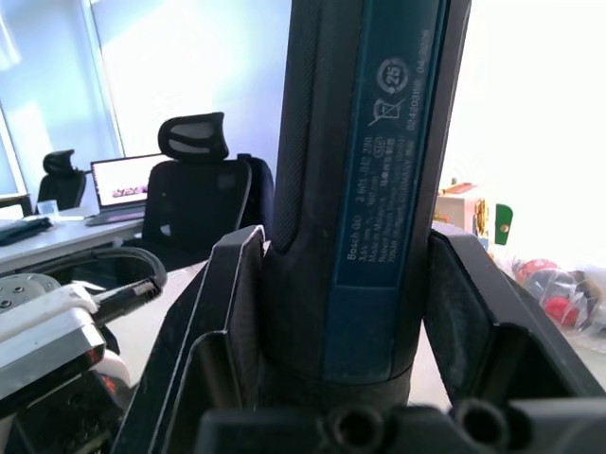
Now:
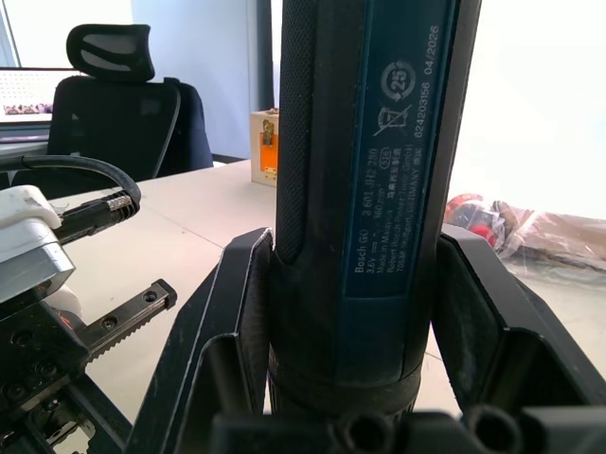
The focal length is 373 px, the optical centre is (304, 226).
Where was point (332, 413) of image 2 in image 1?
on the gripper
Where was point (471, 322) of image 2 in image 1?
on the gripper
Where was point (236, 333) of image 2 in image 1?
on the gripper
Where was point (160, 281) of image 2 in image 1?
hidden
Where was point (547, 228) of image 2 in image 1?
out of view
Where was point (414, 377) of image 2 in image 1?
on the gripper
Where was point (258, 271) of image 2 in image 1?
on the gripper
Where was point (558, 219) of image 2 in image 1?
out of view
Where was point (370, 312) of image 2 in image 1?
on the gripper
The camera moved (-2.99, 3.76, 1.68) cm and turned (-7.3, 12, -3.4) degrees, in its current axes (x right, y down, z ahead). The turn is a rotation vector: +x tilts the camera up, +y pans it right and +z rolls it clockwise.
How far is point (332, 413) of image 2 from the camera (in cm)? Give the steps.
Same point in image 1: it moves with the camera, so can't triangulate
Estimated depth ≈ 8.1 cm
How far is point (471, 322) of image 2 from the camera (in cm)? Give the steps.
Same point in image 1: it moves with the camera, so can't triangulate
Estimated depth ≈ 6.6 cm
